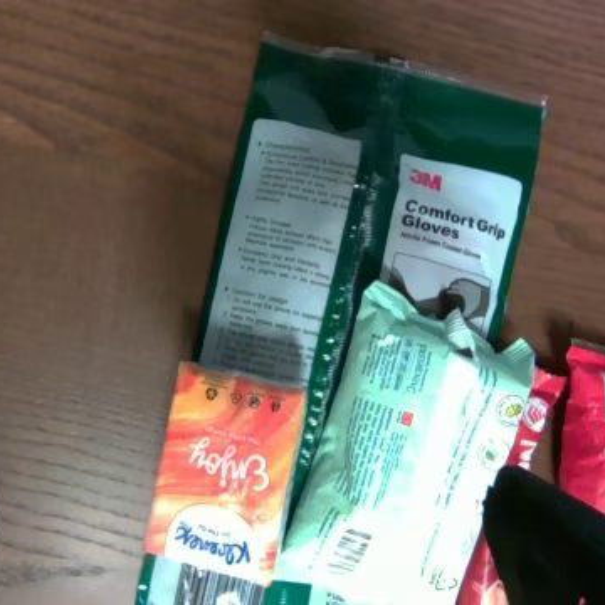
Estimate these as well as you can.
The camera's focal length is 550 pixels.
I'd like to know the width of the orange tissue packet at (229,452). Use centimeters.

Approx. 4.9 centimeters

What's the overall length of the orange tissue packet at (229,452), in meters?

Approx. 0.071 meters

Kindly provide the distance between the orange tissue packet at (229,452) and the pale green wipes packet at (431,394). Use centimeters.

Approx. 8.1 centimeters

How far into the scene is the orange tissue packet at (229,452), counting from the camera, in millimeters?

Approx. 202 millimeters

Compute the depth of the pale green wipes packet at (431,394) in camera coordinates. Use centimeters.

Approx. 21.1 centimeters

